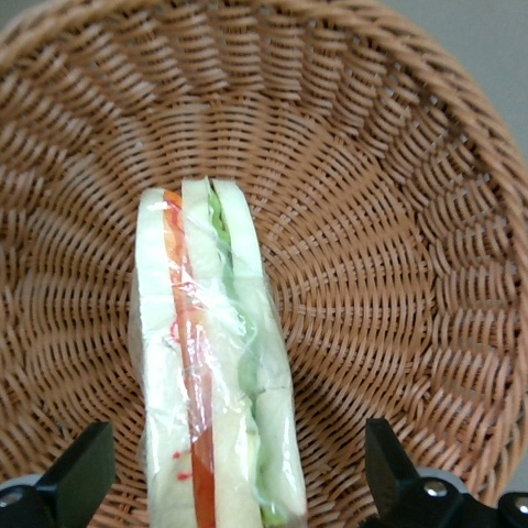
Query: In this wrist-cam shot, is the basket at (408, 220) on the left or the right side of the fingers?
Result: right
